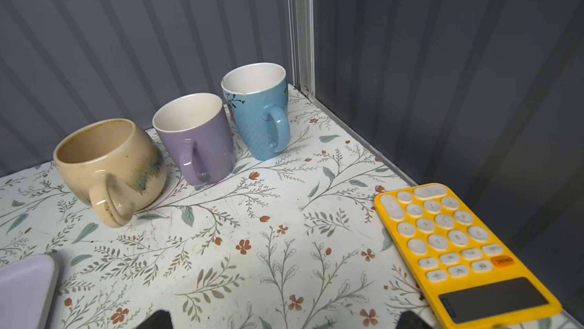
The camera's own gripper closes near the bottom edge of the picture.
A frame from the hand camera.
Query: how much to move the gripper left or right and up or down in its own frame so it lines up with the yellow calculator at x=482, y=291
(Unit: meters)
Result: 0.157 meters right / 0.059 meters down.
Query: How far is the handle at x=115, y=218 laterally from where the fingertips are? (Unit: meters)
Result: 0.165 meters left.
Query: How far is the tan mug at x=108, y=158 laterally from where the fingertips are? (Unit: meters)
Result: 0.178 meters left.
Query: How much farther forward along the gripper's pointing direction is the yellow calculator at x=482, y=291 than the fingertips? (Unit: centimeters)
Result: 6.5 centimeters.
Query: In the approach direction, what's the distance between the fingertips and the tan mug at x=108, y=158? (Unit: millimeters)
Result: 165 millimeters.
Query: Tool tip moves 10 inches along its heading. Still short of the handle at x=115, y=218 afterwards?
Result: No.
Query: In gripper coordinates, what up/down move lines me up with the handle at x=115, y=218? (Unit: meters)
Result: 0.037 meters down.
